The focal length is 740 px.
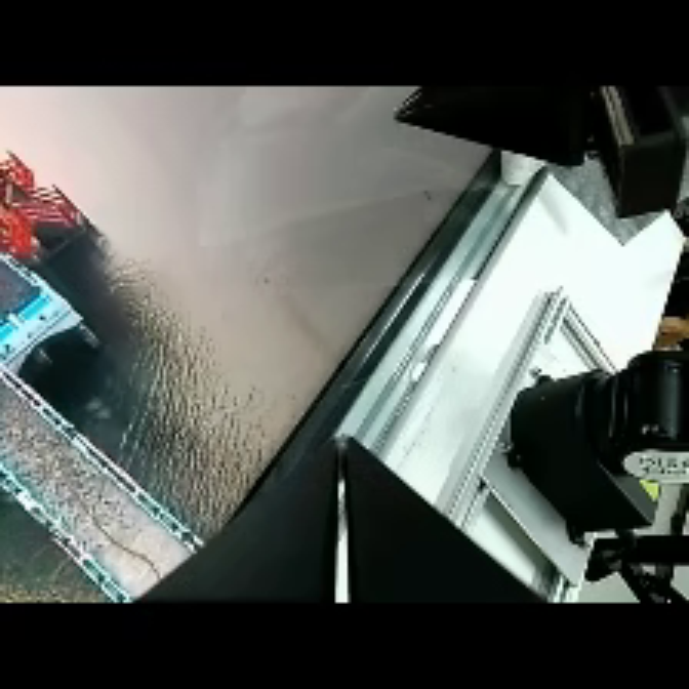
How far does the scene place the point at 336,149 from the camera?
0.608m

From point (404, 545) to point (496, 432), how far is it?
52.3cm

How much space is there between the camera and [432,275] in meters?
0.648

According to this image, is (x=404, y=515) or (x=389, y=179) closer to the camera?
(x=404, y=515)

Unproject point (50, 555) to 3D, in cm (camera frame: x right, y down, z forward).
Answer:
(-13.9, 10.2, 38.0)

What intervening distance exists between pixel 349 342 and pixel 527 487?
215 millimetres

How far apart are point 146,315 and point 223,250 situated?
0.263 ft

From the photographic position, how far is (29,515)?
13.4 cm

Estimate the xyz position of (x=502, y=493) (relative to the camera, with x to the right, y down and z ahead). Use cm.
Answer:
(15.3, 11.5, 62.0)

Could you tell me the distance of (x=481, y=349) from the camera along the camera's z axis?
66.6 cm

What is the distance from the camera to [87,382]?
1.379 feet

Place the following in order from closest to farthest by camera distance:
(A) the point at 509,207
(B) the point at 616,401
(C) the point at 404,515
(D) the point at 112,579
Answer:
(C) the point at 404,515 → (D) the point at 112,579 → (B) the point at 616,401 → (A) the point at 509,207

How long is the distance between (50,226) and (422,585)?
37.4cm

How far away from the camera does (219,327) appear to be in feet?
1.607

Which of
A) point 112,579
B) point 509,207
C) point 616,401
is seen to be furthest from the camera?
point 509,207

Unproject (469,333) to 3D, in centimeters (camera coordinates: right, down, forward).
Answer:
(13.2, -2.0, 66.0)

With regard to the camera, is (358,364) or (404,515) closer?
(404,515)

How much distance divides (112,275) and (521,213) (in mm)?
475

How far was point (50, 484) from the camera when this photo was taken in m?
0.145

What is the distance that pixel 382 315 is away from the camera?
59.5 centimetres

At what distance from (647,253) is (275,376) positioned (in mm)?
636

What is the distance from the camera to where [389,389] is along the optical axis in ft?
1.899
